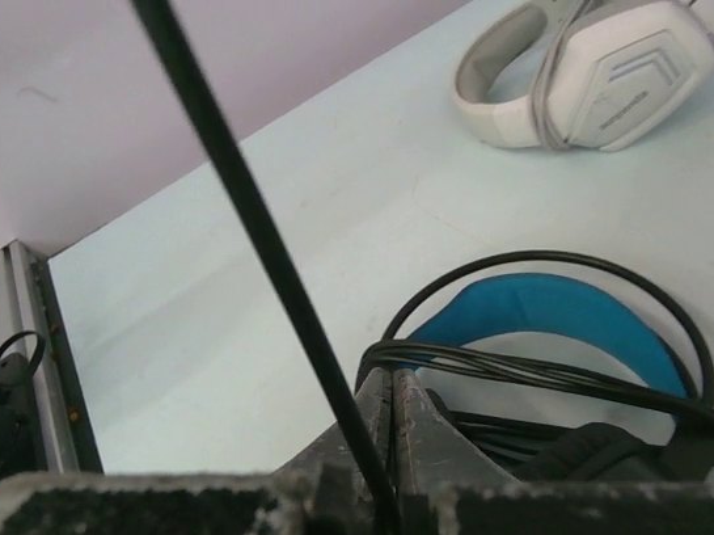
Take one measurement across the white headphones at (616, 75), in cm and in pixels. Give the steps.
Physical size ≈ 20.0 cm
Edge pixels: (456, 75), (706, 75)
Size in pixels = 706 - 456 = 250 px
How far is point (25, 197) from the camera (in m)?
0.610
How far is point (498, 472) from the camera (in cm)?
8.3
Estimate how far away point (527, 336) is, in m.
0.348
